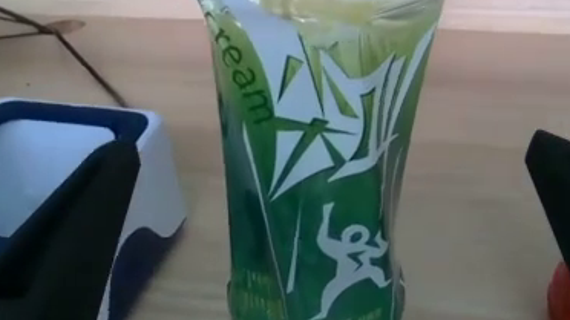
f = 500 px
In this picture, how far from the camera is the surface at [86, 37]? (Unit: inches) The range from the camera to the surface at [86, 37] is 20.4 inches.
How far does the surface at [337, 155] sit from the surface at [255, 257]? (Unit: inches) Going straight from the surface at [255, 257] to the surface at [337, 155] covers 2.0 inches.
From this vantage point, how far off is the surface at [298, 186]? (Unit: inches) Measured from the camera, the surface at [298, 186] is 5.3 inches away.
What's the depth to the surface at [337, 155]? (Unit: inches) The distance between the lens and the surface at [337, 155] is 5.1 inches.
